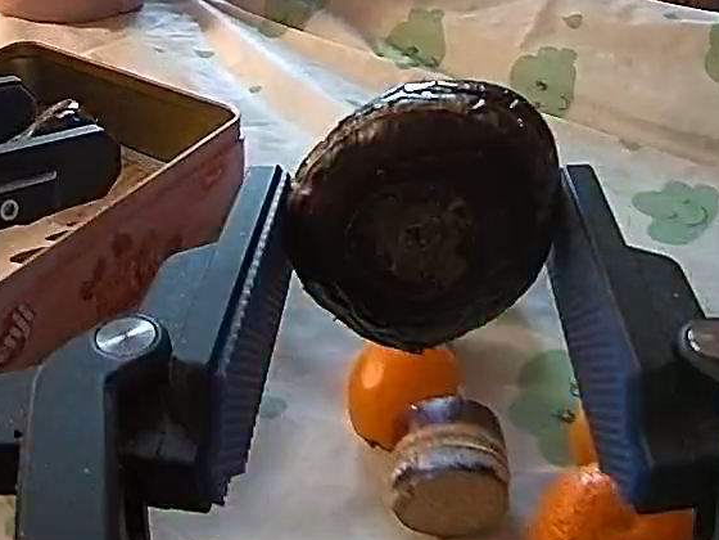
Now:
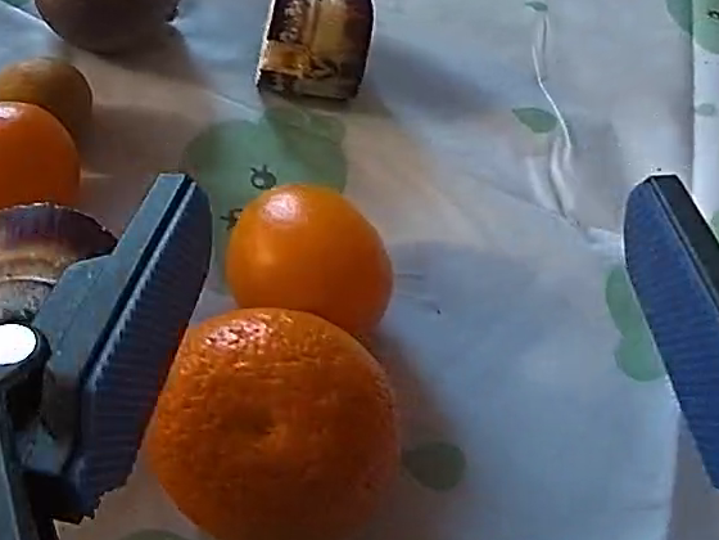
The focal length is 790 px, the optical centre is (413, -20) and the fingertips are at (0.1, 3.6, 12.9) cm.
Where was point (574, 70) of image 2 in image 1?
out of view
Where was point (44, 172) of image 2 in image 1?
[444, 378]
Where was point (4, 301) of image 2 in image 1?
[440, 457]
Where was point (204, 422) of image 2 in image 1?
[589, 522]
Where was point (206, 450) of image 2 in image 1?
out of view
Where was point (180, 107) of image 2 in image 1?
[511, 340]
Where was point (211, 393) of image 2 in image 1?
[593, 505]
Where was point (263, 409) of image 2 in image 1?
[628, 514]
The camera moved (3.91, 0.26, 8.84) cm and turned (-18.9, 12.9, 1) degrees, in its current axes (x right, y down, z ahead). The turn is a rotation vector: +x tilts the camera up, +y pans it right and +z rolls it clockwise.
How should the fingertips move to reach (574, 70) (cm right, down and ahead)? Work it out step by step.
In image 1: out of view, so can't triangulate
Depth ~ 26.3 cm
Right of the camera = (x - centre x) * depth / focal length = (574 - 413) * 26.3 / 790 = 5.4 cm
Down from the camera = (y - centre y) * depth / focal length = (70 - (-20)) * 26.3 / 790 = 3.0 cm
From the fingertips = (right, down, depth) - fingertips = (5.4, 3.0, 26.3) - (0.1, 3.6, 12.9) = (5.3, -0.6, 13.4) cm
Between the fingers? no
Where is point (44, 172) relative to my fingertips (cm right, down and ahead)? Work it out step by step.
In image 1: (444, 378)
Lens distortion: too large to triangulate
Depth ~ 16.0 cm
Right of the camera ~ -8.3 cm
Down from the camera ~ 4.3 cm
From the fingertips = (right, down, depth) - fingertips = (-8.3, 4.3, 16.0) - (0.1, 3.6, 12.9) = (-8.4, 0.7, 3.1) cm
Between the fingers? no
